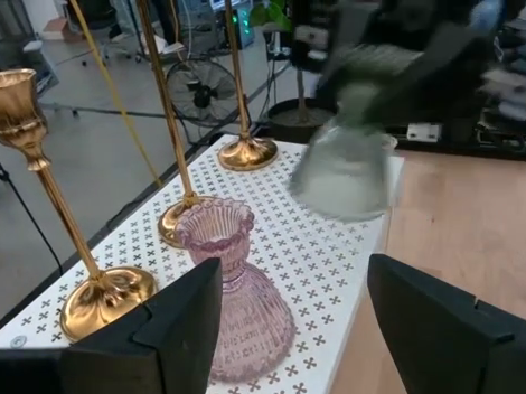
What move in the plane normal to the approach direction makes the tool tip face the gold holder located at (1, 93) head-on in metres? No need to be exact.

0.12 left / 0.05 up

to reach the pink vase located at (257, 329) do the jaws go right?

No

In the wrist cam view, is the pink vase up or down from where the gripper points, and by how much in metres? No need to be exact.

0.08 down

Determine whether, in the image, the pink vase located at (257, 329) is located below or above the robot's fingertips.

Below

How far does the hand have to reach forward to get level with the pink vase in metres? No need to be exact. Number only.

0.07

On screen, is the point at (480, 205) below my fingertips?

No

